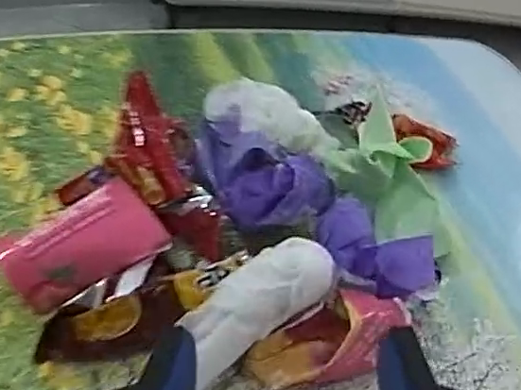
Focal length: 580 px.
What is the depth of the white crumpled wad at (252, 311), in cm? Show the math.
Real span ≈ 2.8 cm
Edges: (226, 277), (270, 334)
Apparent span = √((270 − 226)² + (334 − 277)²) = 72 px
Depth = focal length × real span ÷ apparent span = 580 × 2.8 ÷ 72 = 22.6 cm
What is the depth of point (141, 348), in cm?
21.5
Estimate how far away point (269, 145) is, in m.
0.27
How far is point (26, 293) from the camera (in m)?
0.22
